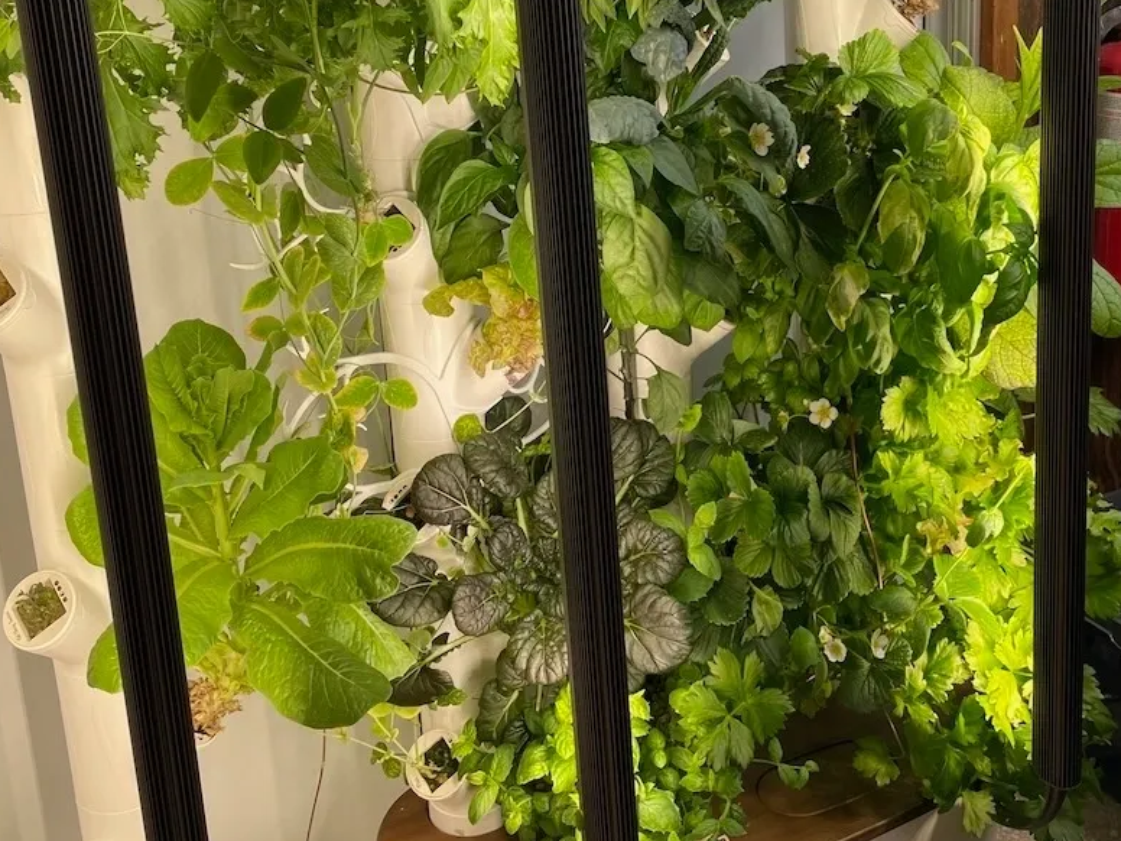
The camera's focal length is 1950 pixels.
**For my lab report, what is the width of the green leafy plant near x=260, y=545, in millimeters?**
335 millimeters

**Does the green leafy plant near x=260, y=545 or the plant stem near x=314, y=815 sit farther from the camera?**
the plant stem

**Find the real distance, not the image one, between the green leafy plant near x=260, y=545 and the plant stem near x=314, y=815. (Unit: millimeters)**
530 millimeters

